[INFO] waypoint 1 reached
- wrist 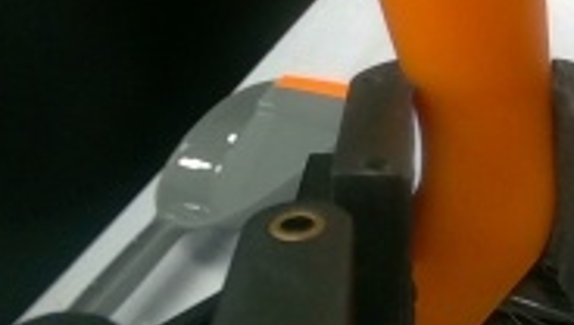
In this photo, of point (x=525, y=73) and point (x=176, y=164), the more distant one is point (x=176, y=164).
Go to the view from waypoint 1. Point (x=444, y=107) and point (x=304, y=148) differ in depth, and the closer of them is point (x=444, y=107).
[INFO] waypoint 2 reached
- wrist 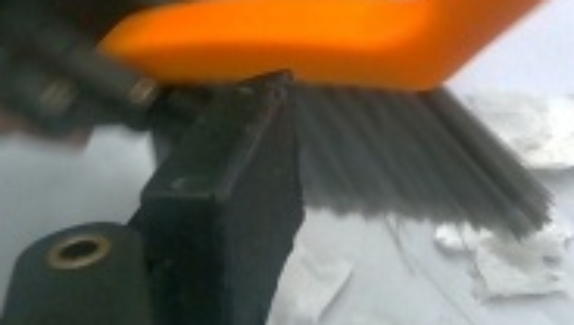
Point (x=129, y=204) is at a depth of 37.9 cm.
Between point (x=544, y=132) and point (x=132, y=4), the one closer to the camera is point (x=132, y=4).
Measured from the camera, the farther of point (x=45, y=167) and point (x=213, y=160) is point (x=45, y=167).
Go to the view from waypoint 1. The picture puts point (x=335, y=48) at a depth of 55.3 cm.
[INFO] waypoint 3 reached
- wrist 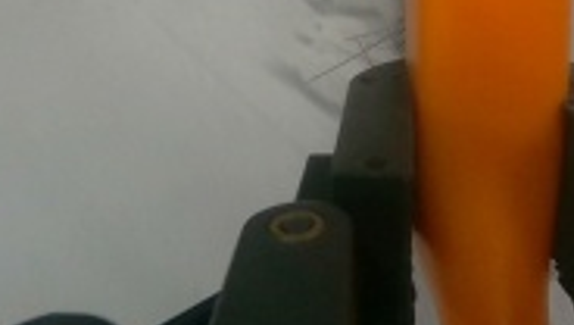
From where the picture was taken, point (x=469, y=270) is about 9.3 cm away.
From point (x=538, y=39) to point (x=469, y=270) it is 3.3 cm.
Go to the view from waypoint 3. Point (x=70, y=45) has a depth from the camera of 21.0 cm.
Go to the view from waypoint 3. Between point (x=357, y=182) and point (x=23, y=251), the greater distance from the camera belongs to point (x=23, y=251).
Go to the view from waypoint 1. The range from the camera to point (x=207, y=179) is 53.6 cm.
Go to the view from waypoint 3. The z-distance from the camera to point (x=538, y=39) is 8.4 cm.
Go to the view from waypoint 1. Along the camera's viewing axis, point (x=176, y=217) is 50.3 cm out.
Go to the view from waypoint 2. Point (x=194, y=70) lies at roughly 19.7 cm from the camera.
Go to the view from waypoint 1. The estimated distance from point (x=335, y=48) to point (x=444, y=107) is 47.0 cm.
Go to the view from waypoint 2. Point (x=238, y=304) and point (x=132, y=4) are 16.5 cm apart.
